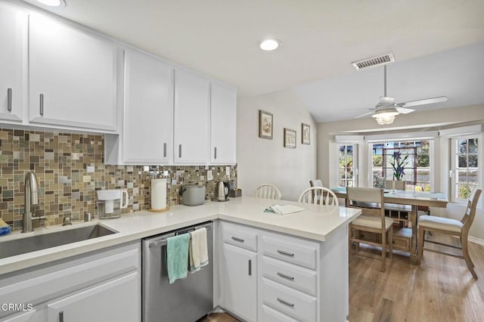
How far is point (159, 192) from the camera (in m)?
2.02
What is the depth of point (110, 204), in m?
1.74
